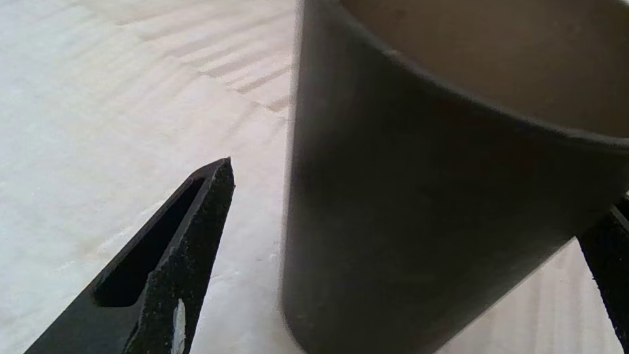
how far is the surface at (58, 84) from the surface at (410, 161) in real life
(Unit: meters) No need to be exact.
Around 0.20 m.
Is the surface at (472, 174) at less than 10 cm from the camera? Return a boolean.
True
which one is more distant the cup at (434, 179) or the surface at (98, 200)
Probably the surface at (98, 200).
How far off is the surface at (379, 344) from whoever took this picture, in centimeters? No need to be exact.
Estimated at 12 cm.
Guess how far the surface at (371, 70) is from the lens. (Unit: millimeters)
That's 63 mm.
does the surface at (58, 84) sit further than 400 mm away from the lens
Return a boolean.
False
